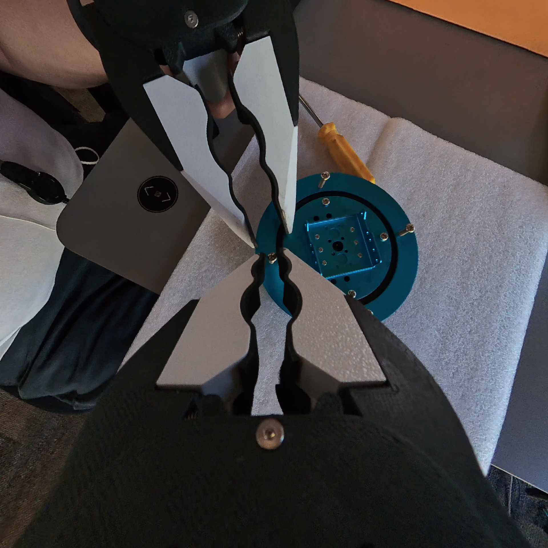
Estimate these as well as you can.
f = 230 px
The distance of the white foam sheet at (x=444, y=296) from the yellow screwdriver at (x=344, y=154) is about 146 millimeters.
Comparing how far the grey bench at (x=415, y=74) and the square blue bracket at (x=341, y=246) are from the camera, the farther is the grey bench.
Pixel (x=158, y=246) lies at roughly 194 millimeters from the camera.
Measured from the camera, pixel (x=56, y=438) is 780 millimeters away.
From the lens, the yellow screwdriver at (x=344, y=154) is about 194 millimeters away.
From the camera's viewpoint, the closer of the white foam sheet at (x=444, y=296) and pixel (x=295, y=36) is pixel (x=295, y=36).
